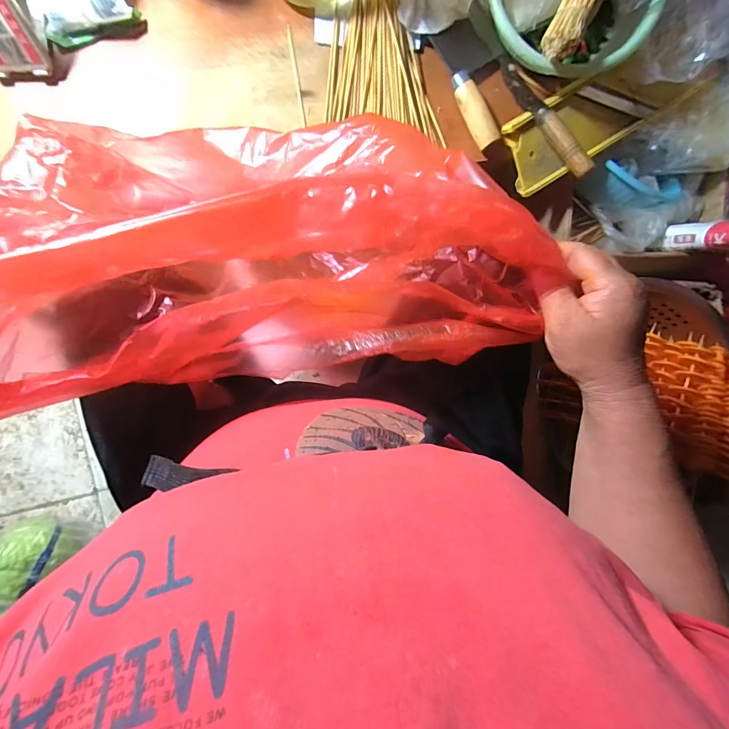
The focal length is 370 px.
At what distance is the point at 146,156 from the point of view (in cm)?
34.1

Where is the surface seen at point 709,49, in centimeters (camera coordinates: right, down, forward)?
(44.1, -40.3, 47.6)

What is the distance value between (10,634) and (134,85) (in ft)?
1.878

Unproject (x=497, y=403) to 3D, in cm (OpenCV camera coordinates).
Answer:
(13.7, 4.0, 38.1)

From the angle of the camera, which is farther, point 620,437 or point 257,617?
point 620,437

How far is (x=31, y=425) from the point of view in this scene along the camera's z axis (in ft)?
2.323

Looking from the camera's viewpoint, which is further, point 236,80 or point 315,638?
point 236,80

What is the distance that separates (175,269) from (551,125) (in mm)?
483

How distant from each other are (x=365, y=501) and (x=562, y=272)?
23.6 cm

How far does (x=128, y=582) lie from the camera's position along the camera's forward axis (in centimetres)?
15.5

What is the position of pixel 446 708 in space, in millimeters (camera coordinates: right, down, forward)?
(27, 114, 124)

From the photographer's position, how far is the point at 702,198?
61.9 centimetres

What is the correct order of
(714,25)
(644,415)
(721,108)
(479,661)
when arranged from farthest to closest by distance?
(721,108) > (714,25) > (644,415) > (479,661)

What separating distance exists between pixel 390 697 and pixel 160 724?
0.075 metres

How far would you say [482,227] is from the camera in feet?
0.832

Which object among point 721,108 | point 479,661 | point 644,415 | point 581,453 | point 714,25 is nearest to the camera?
point 479,661

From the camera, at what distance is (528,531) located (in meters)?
0.178

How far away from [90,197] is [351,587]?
0.331 meters

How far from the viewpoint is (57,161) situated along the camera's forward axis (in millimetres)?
285

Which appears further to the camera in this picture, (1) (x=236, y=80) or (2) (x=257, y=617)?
(1) (x=236, y=80)

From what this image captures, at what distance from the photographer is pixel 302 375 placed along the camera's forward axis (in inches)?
30.45

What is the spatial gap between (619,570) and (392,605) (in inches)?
5.54

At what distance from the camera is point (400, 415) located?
0.315 meters
